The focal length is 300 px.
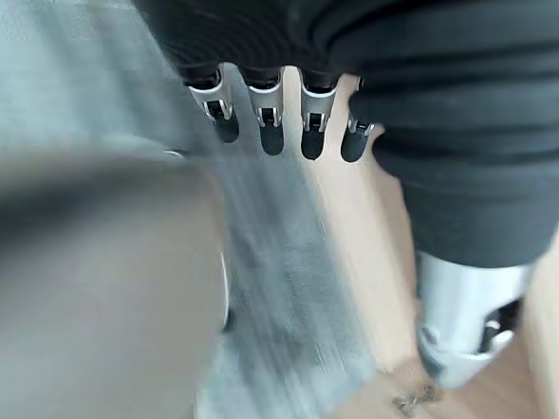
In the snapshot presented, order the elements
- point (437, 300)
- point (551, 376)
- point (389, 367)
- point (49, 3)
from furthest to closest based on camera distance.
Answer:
point (389, 367) > point (49, 3) > point (551, 376) > point (437, 300)

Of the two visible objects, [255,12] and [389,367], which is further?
[389,367]

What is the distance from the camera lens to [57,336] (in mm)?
133

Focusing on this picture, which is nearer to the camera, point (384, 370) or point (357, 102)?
point (357, 102)

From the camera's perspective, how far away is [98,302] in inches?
5.80

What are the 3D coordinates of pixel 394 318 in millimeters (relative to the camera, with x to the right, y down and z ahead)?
(256, 244, 642)

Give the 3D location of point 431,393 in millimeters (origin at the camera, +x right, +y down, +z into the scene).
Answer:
(274, 333, 513)

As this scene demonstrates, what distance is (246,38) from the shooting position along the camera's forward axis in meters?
0.07

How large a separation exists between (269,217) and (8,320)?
0.53 metres

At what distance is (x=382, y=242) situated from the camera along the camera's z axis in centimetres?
63.4

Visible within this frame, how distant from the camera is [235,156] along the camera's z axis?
2.042 ft

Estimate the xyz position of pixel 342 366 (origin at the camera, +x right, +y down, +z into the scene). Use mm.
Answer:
(150, 375, 690)

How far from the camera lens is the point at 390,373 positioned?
0.62 metres

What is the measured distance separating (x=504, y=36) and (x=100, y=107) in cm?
64.9

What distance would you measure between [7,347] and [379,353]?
0.66 meters

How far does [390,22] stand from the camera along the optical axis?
1.80 inches

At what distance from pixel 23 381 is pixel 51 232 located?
0.06m

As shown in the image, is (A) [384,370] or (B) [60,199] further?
(A) [384,370]

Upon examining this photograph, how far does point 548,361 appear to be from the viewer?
0.815 ft

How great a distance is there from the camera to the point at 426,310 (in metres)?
0.06

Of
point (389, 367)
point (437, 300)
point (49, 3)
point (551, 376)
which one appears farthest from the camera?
point (389, 367)

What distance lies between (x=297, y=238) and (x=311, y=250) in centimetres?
4.5

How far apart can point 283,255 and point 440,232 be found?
23.90 inches
